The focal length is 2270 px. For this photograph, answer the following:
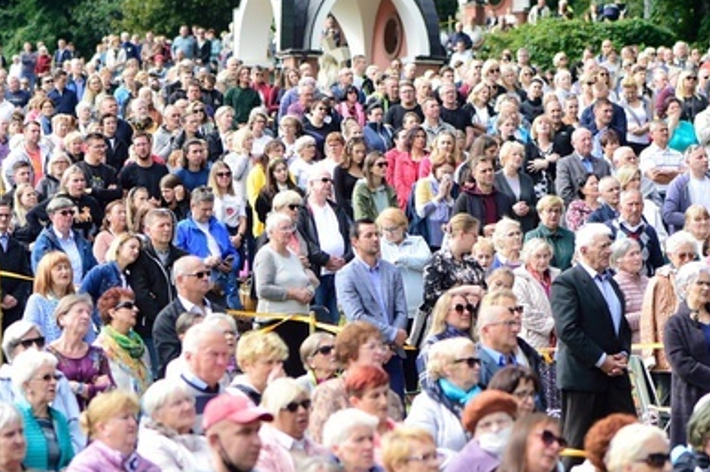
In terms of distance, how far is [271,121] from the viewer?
2461 cm

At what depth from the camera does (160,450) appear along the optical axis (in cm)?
978

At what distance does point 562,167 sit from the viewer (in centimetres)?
1937

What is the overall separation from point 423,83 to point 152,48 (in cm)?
1568

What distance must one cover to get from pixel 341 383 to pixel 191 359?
80cm

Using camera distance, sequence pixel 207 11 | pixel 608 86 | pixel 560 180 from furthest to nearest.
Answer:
1. pixel 207 11
2. pixel 608 86
3. pixel 560 180

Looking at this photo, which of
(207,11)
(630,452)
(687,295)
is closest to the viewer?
(630,452)

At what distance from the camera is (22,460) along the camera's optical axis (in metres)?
9.62

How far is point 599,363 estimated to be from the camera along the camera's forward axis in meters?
13.0

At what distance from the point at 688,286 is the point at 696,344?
1.51 feet

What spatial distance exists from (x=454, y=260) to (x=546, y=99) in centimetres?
924

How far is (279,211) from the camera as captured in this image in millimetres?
15849

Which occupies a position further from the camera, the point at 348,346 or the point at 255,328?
the point at 255,328

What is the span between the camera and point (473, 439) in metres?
9.87

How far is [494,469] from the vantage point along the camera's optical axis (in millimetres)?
9471

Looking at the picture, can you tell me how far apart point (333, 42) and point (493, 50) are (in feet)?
16.0

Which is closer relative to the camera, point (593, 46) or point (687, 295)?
point (687, 295)

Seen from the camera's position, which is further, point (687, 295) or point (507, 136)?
point (507, 136)

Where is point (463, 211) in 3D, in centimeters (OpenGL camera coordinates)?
(86, 19, -1789)

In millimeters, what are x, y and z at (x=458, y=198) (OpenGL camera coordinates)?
(826, 299, -18191)

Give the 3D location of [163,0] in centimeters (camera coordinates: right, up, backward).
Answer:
(-491, 603, -5847)

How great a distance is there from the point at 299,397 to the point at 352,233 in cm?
693

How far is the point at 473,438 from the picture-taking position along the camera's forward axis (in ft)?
32.8
